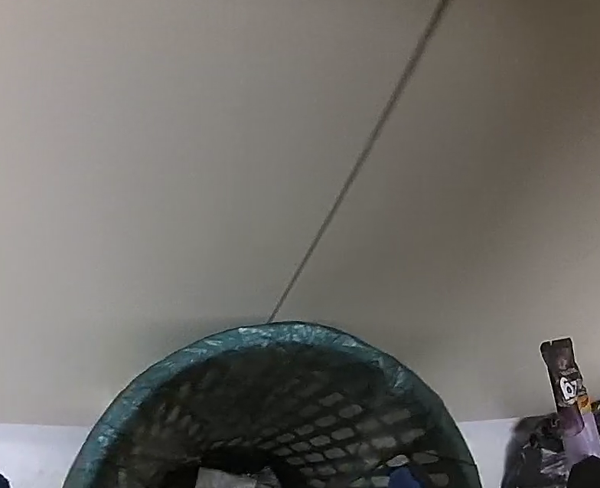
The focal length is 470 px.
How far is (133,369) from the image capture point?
1.223 ft

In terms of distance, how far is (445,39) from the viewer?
13.8 cm

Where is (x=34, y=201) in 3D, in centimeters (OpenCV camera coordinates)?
(-11.2, -2.3, 17.9)

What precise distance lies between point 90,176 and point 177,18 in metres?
0.08

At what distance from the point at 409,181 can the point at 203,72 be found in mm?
99

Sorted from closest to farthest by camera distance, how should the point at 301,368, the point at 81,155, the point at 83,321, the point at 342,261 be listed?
the point at 81,155 < the point at 342,261 < the point at 83,321 < the point at 301,368

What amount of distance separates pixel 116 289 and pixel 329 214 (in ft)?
0.42

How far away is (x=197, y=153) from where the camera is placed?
17.4 cm

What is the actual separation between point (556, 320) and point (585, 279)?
0.259 ft

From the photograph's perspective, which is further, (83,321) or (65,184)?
(83,321)

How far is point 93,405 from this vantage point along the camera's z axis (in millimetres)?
466

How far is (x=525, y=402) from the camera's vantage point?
681 mm

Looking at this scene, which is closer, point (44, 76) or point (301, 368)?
point (44, 76)

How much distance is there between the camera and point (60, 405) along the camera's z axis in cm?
46.6

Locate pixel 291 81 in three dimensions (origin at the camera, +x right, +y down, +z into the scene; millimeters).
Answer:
(-1, -54, 151)

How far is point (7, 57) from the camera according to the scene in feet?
0.39

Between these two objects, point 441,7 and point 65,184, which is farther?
point 65,184

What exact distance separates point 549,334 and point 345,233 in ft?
0.90

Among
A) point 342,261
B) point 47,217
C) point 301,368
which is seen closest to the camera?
point 47,217

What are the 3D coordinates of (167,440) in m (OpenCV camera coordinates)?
(-0.096, 0.145, 0.317)

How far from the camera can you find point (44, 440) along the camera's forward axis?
0.62 m

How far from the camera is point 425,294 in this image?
11.64 inches

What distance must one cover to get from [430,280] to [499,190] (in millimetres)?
88
